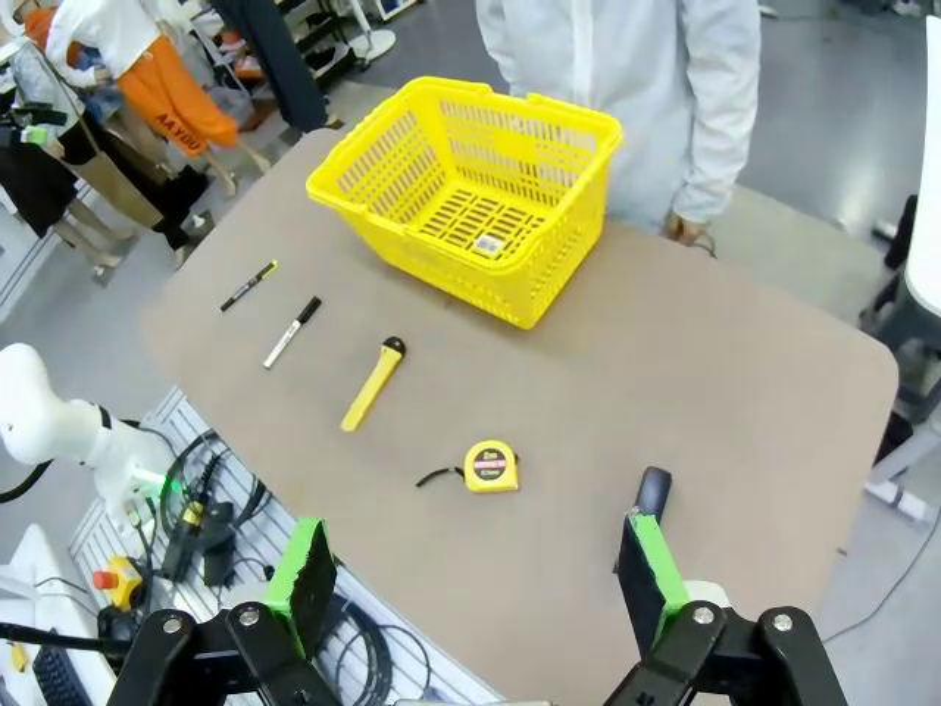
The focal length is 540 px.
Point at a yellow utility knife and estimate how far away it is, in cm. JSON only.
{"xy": [371, 383], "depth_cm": 70.7}
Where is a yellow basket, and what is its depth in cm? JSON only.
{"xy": [468, 193], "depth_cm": 83.1}
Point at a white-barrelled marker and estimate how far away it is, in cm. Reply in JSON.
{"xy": [291, 331], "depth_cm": 80.0}
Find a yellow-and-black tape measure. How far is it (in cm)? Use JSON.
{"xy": [485, 465], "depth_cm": 60.1}
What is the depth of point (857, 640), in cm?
105.9
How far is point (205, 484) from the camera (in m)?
0.881
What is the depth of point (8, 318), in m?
2.999
